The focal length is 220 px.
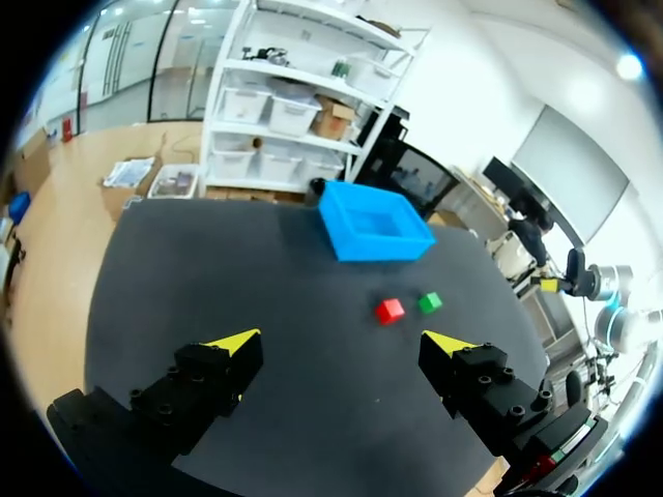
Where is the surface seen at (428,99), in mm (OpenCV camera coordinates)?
(860, -1512, 1635)

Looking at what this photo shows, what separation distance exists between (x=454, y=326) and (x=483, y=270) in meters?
0.374

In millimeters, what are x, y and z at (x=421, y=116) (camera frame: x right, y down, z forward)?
(807, -1379, 1781)

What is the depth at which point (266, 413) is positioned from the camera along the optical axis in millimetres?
187

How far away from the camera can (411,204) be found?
1.327 m

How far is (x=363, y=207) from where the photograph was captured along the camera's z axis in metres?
0.531

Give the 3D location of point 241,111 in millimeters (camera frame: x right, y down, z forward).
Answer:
(-593, -852, 1009)

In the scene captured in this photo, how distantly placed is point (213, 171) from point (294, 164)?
572mm

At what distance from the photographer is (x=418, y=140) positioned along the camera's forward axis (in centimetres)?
200.2

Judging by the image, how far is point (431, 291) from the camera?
45.3cm

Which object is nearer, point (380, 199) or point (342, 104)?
point (380, 199)

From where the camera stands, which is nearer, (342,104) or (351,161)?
(342,104)

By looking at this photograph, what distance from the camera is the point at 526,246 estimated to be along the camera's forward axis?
1466 millimetres

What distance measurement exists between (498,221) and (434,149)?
1.423 meters

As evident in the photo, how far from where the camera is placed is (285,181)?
4.923ft

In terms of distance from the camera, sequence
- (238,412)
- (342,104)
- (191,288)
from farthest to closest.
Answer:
1. (342,104)
2. (191,288)
3. (238,412)

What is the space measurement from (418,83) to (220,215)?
2.118 meters

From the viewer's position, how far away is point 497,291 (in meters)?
0.610

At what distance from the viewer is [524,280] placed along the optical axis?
166.9cm

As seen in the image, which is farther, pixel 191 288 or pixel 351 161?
pixel 351 161

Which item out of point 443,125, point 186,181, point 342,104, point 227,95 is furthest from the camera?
point 443,125

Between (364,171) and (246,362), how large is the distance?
1.559 meters

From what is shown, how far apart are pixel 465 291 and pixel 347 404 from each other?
0.445 m
